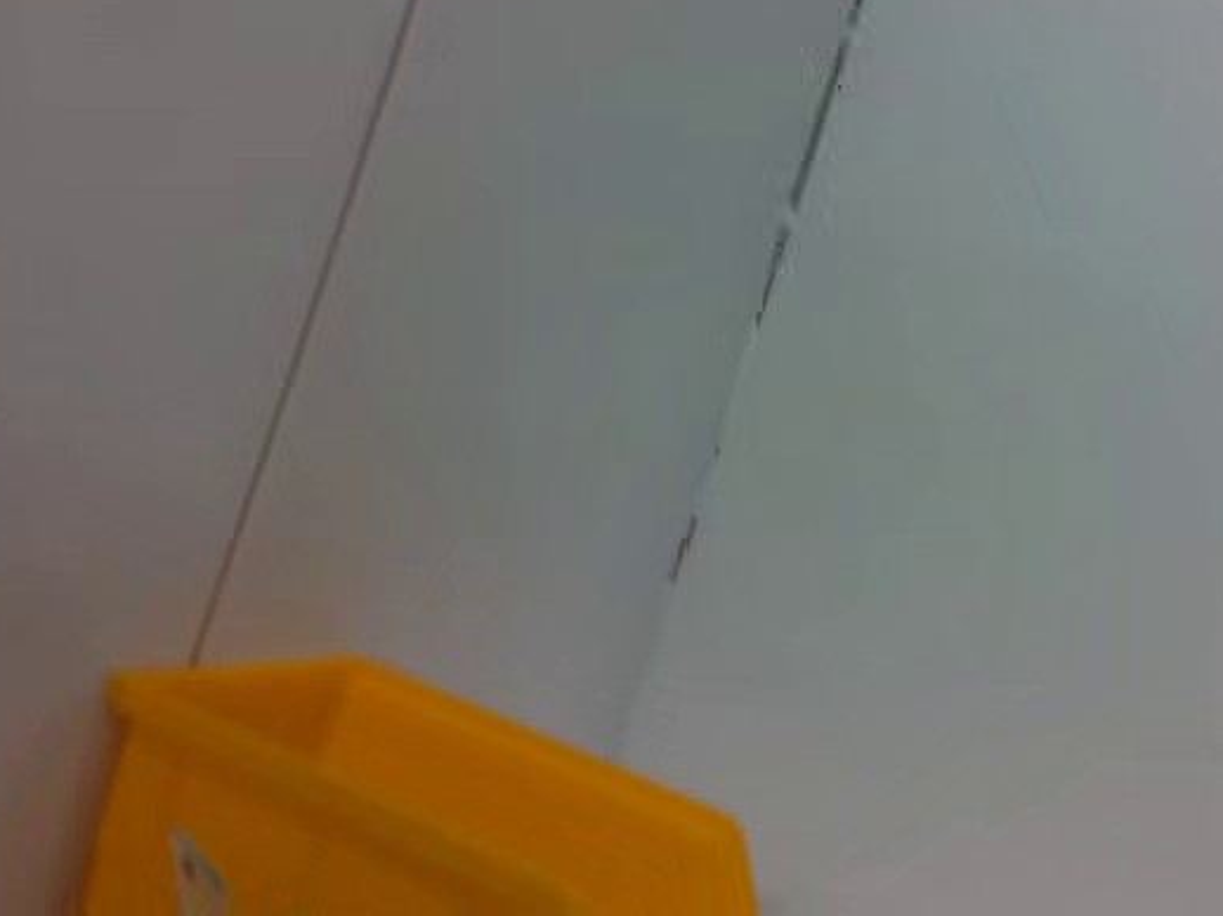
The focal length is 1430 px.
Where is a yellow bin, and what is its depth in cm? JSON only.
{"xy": [326, 787], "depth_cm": 45.1}
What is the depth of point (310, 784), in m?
0.454
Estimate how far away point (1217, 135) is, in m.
0.797
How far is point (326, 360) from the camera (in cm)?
52.8
